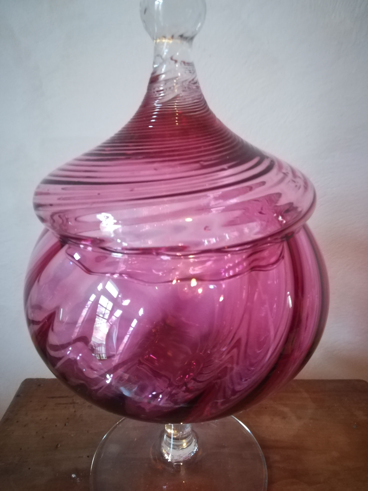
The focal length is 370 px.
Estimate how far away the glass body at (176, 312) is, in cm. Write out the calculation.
Opposite edges: (24, 312), (328, 304)
True size ≈ 19.7 cm
Size in pixels = √((328 - 24)² + (312 - 304)²) = 304 px
Distance from the camera = focal length × true size / size in pixels = 370 × 19.7 / 304 = 24.0 cm
